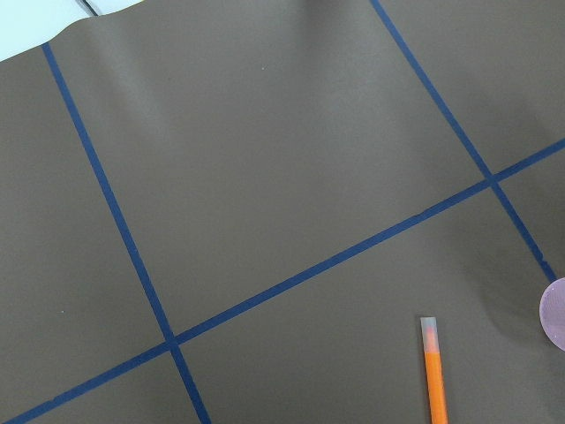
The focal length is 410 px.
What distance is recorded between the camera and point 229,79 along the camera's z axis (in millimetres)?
500

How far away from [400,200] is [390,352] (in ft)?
0.552

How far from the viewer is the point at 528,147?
48.4 centimetres

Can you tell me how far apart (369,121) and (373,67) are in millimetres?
71

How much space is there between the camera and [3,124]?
1.595 ft

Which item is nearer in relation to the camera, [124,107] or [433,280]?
[433,280]

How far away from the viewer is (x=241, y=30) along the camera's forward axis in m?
0.514

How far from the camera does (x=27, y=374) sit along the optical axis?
0.429 metres

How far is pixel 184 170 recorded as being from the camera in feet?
1.562

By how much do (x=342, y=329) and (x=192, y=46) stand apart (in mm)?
383

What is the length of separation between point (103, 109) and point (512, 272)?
0.508 metres

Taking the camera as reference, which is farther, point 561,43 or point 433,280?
point 561,43

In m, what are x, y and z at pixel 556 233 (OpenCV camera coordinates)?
(0.311, 0.023, 0.463)

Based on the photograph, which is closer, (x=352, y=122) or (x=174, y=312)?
(x=174, y=312)

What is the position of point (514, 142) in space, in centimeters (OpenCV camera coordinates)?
(27.5, -8.4, 48.5)

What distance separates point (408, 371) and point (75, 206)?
0.409 m

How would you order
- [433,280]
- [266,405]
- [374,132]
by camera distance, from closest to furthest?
[266,405]
[433,280]
[374,132]

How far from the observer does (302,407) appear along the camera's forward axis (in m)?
0.424

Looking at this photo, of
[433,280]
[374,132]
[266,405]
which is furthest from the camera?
[374,132]

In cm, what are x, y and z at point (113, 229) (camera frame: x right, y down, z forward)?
(-19.0, 1.7, 46.1)

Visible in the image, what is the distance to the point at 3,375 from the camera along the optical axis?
428 mm

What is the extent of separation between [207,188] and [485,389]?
1.213 feet

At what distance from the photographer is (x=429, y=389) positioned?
1.384 ft
